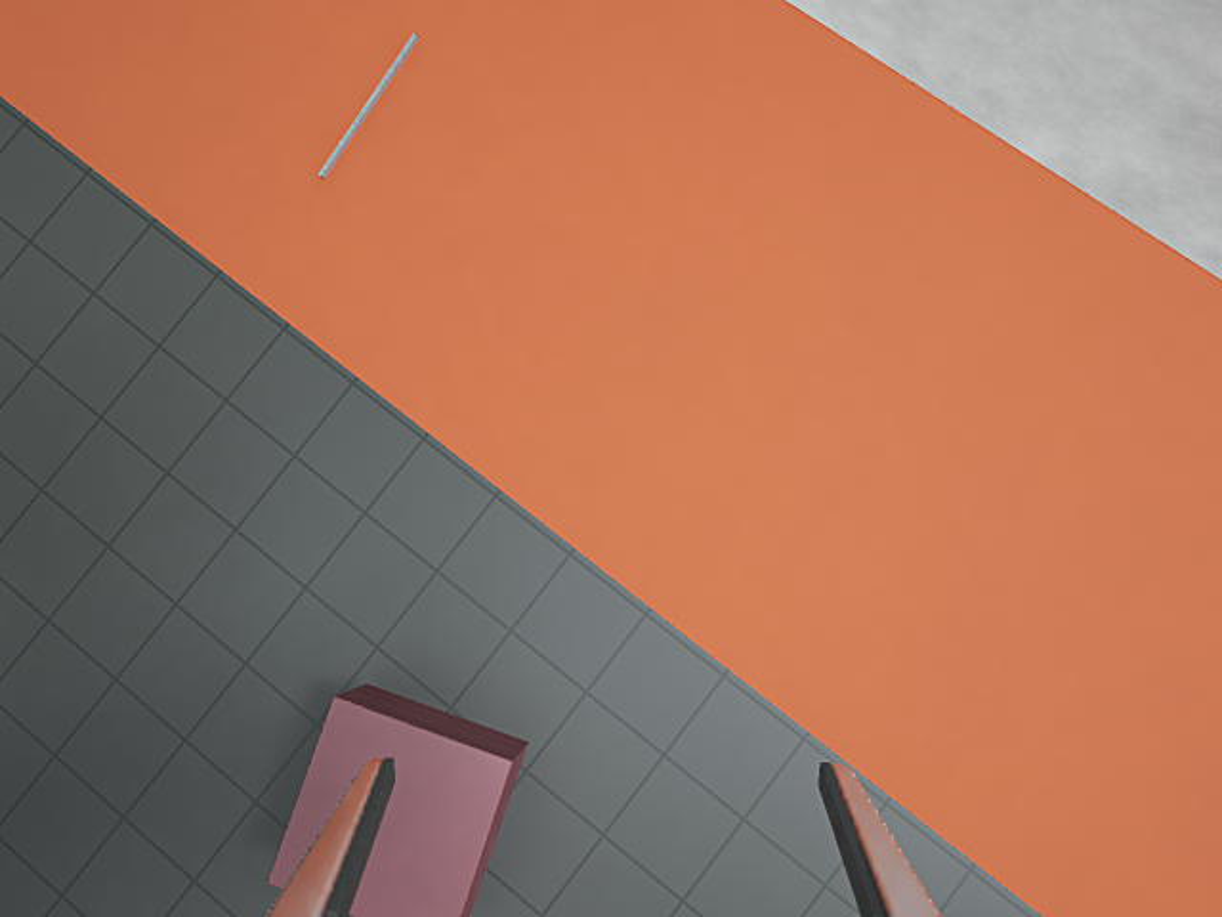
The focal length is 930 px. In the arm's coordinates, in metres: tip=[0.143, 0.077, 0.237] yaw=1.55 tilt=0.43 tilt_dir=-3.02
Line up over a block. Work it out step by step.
Block: at (422, 809)
Going straight down, the gripper lands at: (641, 660)
Offset right in the image ≈ -0.064 m
Offset up in the image ≈ -0.040 m
Image right, in the arm's axes = (cos(yaw), sin(yaw)) = (cos(1.55), sin(1.55)) = (0.021, 1.000)
Image up, in the arm's axes = (-sin(yaw), cos(yaw)) = (-1.000, 0.021)
Move = offset right × image right + offset up × image up = -0.064 × (0.021, 1.000) + (-0.040) × (-1.000, 0.021) = (0.039, -0.065) m
Target = tip + move = (0.143, 0.077) + (0.039, -0.065) = (0.182, 0.012) m
Length of the move = √(0.039² + (-0.065)²) = 0.076 m
Lined up to begin with (within 0.02 m)? 0.076 ≥ 0.02, so no
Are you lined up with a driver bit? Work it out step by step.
Driver bit: at (369, 106)
Going straight down, the gripper lands at: (641, 660)
Offset right in the image ≈ -0.099 m
Offset up in the image ≈ 0.195 m
Image right, in the arm's axes = (cos(yaw), sin(yaw)) = (cos(1.55), sin(1.55)) = (0.021, 1.000)
Image up, in the arm's axes = (-sin(yaw), cos(yaw)) = (-1.000, 0.021)
Move = offset right × image right + offset up × image up = -0.099 × (0.021, 1.000) + 0.195 × (-1.000, 0.021) = (-0.197, -0.095) m
Target = tip + move = (0.143, 0.077) + (-0.197, -0.095) = (-0.054, -0.018) m
Length of the move = √((-0.197)² + (-0.095)²) = 0.219 m
Lined up (within 0.02 m)? 0.219 ≥ 0.02, so no
